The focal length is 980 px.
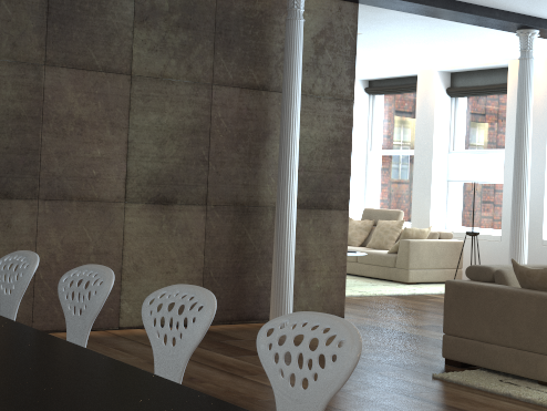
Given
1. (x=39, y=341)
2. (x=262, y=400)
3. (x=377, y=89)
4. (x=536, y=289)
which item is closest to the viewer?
(x=39, y=341)

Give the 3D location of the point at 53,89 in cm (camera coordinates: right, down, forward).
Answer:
(-165, -87, 732)

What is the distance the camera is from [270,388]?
5773mm

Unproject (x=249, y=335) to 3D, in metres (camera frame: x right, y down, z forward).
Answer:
(-0.19, 1.02, 7.79)

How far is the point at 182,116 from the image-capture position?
797cm

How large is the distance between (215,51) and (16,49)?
5.66 ft

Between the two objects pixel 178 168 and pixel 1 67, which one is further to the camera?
pixel 178 168

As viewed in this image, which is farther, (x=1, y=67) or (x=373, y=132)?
(x=373, y=132)

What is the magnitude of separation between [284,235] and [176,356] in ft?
16.9

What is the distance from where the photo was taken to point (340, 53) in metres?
8.90

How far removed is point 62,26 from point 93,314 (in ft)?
13.7

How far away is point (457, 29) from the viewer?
10714 millimetres

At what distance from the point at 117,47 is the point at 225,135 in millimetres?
1204

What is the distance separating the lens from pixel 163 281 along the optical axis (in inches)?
312

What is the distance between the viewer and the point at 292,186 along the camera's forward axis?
8.27 metres

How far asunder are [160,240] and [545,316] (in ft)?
10.4

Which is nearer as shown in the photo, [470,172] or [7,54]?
[7,54]

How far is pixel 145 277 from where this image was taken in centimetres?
784

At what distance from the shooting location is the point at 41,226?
7.32 meters

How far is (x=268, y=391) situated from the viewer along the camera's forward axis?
5.67 metres

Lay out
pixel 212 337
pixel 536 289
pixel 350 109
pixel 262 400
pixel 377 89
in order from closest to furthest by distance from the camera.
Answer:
1. pixel 262 400
2. pixel 536 289
3. pixel 212 337
4. pixel 350 109
5. pixel 377 89

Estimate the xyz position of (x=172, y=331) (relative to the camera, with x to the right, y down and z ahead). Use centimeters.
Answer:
(-33, 40, 316)

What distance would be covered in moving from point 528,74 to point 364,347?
3934 mm
